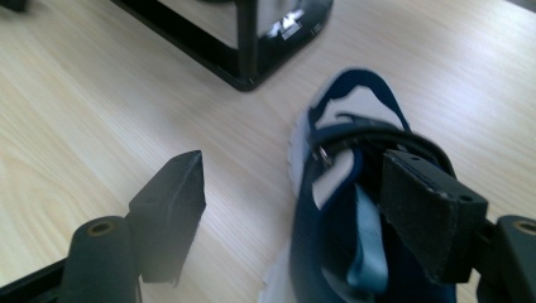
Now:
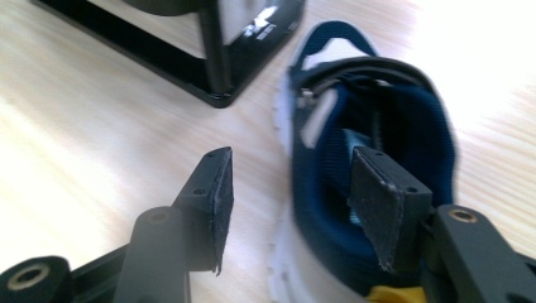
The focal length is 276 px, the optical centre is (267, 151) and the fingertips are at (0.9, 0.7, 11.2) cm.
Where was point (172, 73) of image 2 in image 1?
[205, 57]
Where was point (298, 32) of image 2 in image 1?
[322, 34]
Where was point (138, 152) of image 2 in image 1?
[169, 121]
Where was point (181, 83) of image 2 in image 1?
[212, 67]
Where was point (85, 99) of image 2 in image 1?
[126, 71]
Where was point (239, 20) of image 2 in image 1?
[269, 17]
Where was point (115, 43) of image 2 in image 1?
[158, 26]
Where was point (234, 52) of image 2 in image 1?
[262, 46]
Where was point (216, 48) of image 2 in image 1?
[249, 40]
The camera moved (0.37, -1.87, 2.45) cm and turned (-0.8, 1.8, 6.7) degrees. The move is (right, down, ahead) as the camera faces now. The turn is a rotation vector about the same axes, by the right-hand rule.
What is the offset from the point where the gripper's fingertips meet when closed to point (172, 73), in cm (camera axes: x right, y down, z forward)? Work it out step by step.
In image 1: (205, 57)
Lens distortion: small, but the shift is too small to rely on once the turn is undone
Depth by eye ≈ 23.4 cm
Right of the camera = (x - centre x) · depth / focal length = (172 - 267) · 23.4 / 276 = -8.1 cm
Down from the camera = (y - centre y) · depth / focal length = (73 - 151) · 23.4 / 276 = -6.6 cm
Offset = (right, down, depth) - fingertips = (-8.1, -6.6, 23.4) - (0.9, 0.7, 11.2) = (-9.0, -7.3, 12.2) cm
Is that point where the fingertips would close? no
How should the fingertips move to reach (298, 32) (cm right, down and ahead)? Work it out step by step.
In image 1: (322, 34)
Lens distortion: small
Corrected for the turn = (322, 34) rotated by (0.8, -1.8, -6.7) degrees = (299, 25)
Disparity in y = 25 - 32 = -7 px, too small to triangulate
Depth by eye ≈ 27.8 cm
Right of the camera = (x - centre x) · depth / focal length = (298 - 267) · 27.8 / 276 = 3.1 cm
Down from the camera = (y - centre y) · depth / focal length = (32 - 151) · 27.8 / 276 = -12.0 cm
Offset = (right, down, depth) - fingertips = (3.1, -12.0, 27.8) - (0.9, 0.7, 11.2) = (2.2, -12.7, 16.6) cm
Is that point where the fingertips would close? no
